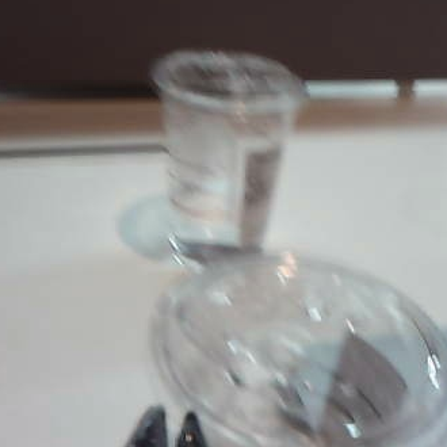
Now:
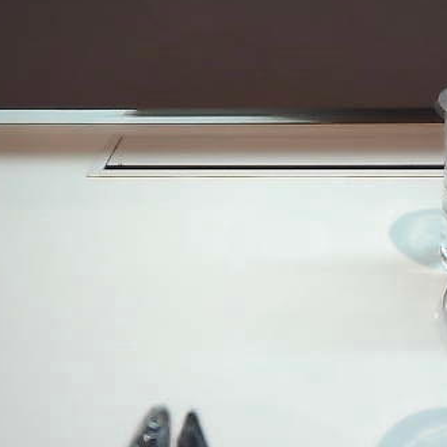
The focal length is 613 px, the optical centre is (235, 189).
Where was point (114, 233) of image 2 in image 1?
out of view
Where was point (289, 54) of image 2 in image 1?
out of view
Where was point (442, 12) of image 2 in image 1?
out of view
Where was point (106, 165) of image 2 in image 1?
out of view
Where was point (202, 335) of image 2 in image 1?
out of view
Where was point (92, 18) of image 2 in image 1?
out of view
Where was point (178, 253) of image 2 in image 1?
out of view
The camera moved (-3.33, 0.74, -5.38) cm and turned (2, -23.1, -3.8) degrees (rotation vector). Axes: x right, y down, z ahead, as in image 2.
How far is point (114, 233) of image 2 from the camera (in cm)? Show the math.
In image 1: out of view, so can't triangulate
Depth by eye ≈ 51.6 cm
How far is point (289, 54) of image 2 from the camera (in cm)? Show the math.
In image 1: out of view, so can't triangulate
Depth by eye ≈ 69.9 cm
